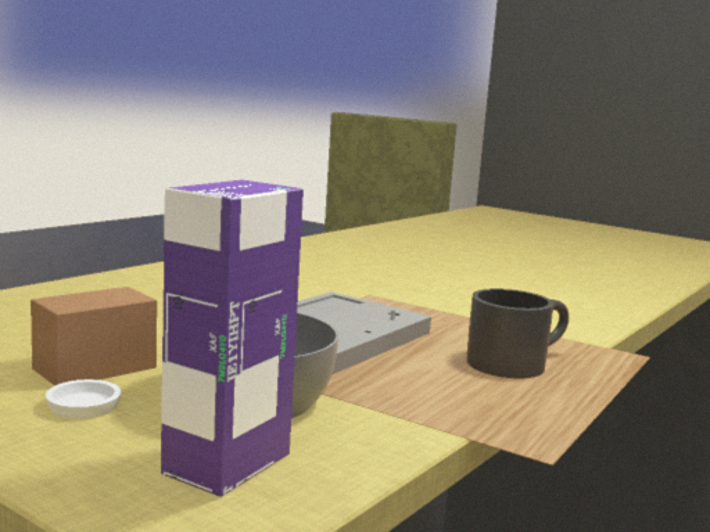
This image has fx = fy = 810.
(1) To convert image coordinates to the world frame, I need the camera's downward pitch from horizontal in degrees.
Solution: 13
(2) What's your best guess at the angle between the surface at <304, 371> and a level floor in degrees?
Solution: 86
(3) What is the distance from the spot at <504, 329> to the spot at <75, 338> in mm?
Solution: 344
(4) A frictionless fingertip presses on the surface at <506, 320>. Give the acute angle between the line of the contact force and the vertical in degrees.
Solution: 90
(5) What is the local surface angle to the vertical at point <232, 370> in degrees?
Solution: 0
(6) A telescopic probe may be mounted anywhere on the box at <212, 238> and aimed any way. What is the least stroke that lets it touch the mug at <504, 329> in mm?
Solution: 235
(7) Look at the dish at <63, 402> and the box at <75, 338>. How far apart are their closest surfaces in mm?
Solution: 15
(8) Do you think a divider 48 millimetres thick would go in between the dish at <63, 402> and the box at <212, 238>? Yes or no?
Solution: Yes
